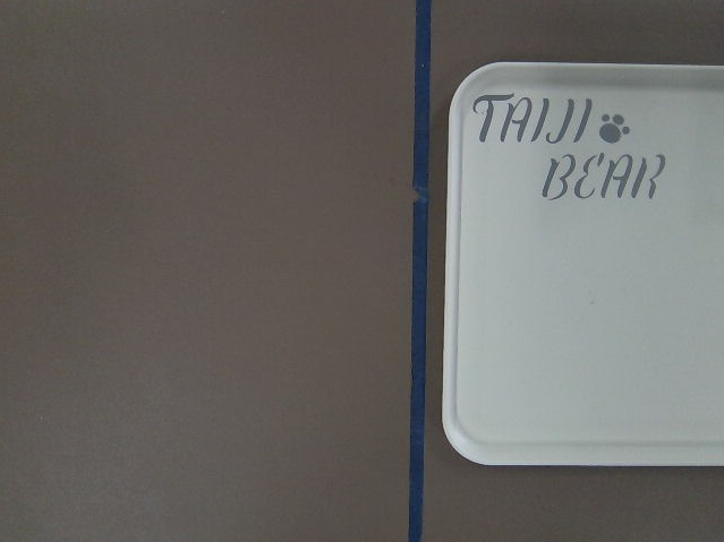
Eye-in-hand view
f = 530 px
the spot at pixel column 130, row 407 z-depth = 14.5 inches
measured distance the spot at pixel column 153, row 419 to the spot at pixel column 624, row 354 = 13.0 inches
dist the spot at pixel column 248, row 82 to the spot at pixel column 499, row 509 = 13.5 inches
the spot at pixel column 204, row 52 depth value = 13.6 inches
